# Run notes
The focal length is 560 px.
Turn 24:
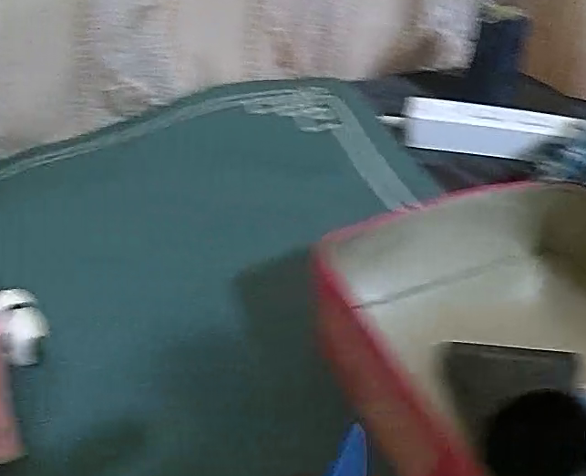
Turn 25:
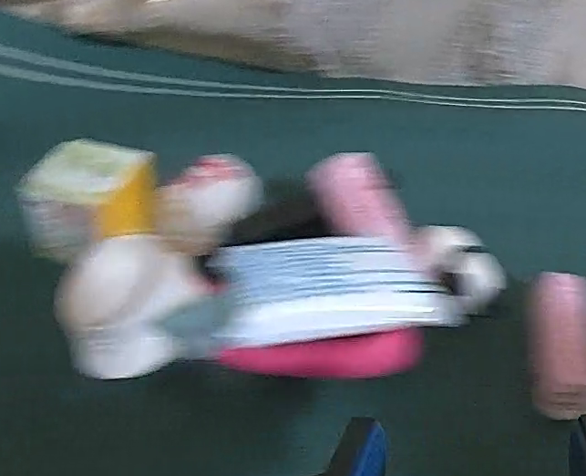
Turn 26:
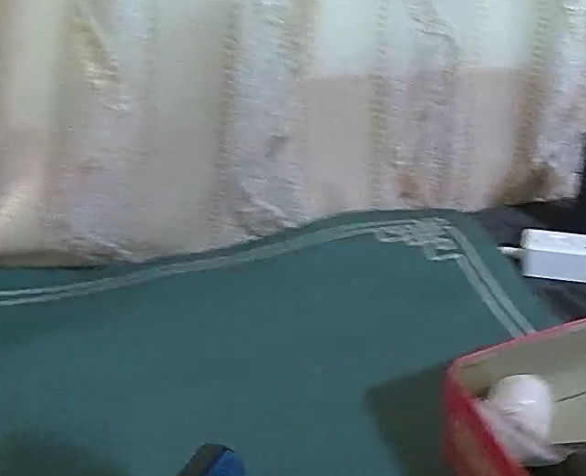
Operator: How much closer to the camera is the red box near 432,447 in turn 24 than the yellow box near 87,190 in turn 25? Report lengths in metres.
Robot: 0.072
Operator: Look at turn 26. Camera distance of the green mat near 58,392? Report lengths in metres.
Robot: 0.390
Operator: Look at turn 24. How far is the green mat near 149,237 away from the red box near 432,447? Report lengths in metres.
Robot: 0.248
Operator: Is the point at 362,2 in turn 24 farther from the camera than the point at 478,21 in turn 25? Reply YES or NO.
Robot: YES
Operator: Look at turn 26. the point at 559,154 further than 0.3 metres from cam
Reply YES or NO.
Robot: YES
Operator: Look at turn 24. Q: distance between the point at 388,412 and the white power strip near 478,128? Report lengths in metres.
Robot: 0.300
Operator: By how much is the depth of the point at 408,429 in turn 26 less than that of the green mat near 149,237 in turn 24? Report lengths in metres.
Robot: 0.054
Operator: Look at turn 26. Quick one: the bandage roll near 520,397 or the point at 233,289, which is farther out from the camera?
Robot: point at 233,289
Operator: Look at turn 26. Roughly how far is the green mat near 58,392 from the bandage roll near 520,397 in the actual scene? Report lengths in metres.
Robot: 0.326
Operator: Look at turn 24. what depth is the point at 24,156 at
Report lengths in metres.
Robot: 0.477
